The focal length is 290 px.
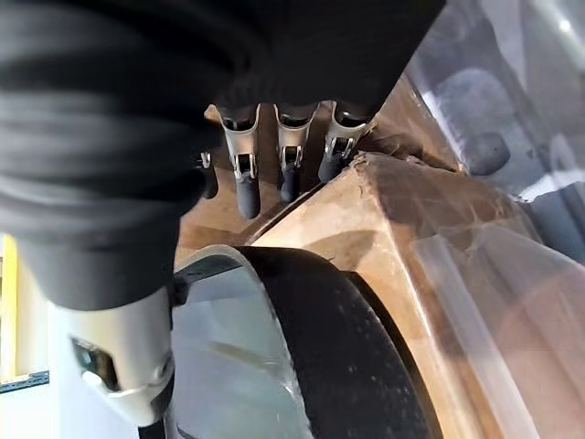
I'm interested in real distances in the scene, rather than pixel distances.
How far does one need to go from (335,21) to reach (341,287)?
68 millimetres

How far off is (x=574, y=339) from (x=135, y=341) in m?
0.181

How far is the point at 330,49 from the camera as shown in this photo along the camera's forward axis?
71mm

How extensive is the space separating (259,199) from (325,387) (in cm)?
12.0

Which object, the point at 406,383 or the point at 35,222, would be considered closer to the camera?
the point at 35,222

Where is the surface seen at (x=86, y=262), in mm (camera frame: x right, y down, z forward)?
(-36, 5, 54)

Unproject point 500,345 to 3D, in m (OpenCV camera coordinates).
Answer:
(0.086, 0.043, 0.111)

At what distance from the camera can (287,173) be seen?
6.33 inches

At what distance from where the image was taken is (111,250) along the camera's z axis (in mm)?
54

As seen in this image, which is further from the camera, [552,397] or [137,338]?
[552,397]

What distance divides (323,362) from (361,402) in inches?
0.51

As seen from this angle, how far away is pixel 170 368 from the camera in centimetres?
7.9

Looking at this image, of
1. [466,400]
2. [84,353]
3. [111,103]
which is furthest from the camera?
[466,400]

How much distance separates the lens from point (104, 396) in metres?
0.074

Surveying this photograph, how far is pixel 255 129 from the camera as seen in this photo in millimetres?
135

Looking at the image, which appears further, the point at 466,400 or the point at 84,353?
the point at 466,400

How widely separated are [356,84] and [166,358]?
9.5 centimetres

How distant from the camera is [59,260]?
0.053 metres

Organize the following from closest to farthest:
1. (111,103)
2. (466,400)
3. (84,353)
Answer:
(111,103) → (84,353) → (466,400)

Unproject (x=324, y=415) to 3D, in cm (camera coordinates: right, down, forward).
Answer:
(1.0, 3.9, 6.2)

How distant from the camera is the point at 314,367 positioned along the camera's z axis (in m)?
0.067

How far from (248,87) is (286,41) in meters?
0.019

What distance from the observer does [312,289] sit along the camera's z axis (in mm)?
81
